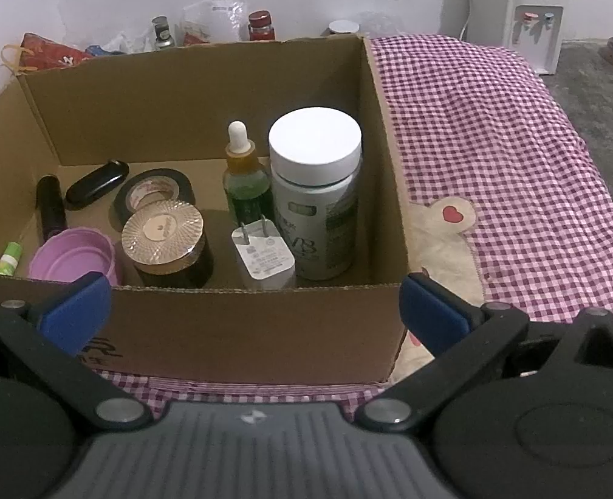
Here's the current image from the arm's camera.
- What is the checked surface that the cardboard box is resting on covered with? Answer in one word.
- Cloth
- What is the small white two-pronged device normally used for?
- It plugs into a wall outlet to charge electronic devices.
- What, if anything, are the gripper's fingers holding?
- Nothing is held between them
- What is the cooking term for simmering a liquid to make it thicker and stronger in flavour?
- Reducing
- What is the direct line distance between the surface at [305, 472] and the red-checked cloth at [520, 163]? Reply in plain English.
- Estimated: 15.7 inches.
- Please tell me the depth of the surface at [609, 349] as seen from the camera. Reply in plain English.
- The depth is 3.0 inches.
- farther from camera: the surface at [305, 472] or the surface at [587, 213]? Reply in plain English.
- Farther: the surface at [587, 213]
